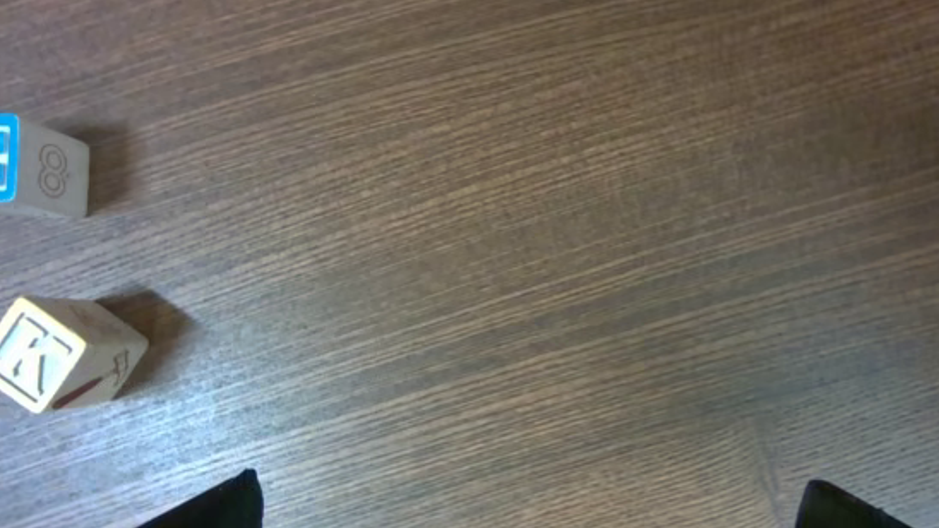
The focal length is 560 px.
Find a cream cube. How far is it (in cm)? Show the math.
Location: (64, 348)
Edge pixels: (24, 406), (95, 303)
Size in pixels = sqrt((95 - 24)^2 + (406 - 303)^2) = 125 px
True size: about 4.2 cm
Distance = focal length * true size / size in pixels = 560 * 4.2 / 125 = 18.8 cm
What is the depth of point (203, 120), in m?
0.221
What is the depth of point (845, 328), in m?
0.211
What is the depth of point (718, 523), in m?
0.207
